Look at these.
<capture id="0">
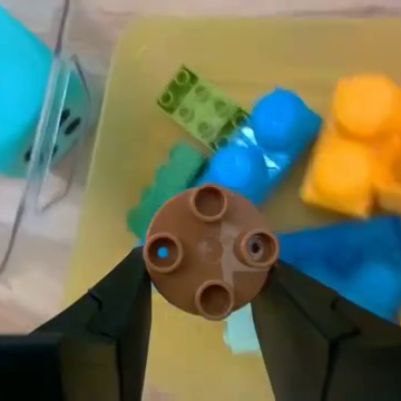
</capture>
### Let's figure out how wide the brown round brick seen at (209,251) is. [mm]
31

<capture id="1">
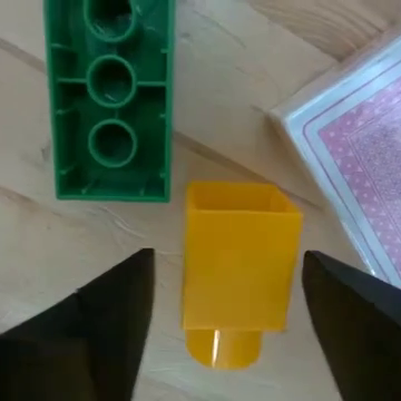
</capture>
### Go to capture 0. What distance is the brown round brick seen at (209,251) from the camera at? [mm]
89

